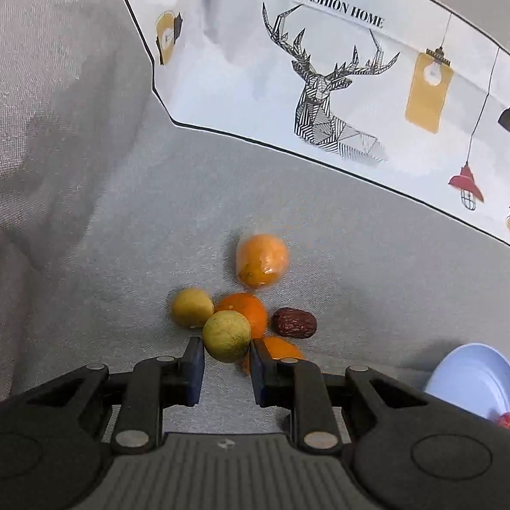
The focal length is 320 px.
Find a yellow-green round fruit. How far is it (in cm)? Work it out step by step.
Location: (226, 336)
Endpoints: (226, 310), (226, 363)
Apparent span = 363 - 310 = 53 px
Real span: about 2.5 cm
Distance from the camera = focal length * real span / apparent span = 320 * 2.5 / 53 = 15.1 cm
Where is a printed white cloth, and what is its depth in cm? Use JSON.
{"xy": [323, 66], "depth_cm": 34.2}
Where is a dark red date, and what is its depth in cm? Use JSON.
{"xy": [294, 322], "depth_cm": 22.0}
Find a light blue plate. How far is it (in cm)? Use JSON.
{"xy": [470, 383], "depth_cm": 23.1}
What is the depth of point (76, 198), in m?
0.209
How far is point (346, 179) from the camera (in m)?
0.325
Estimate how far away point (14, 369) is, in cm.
16.1
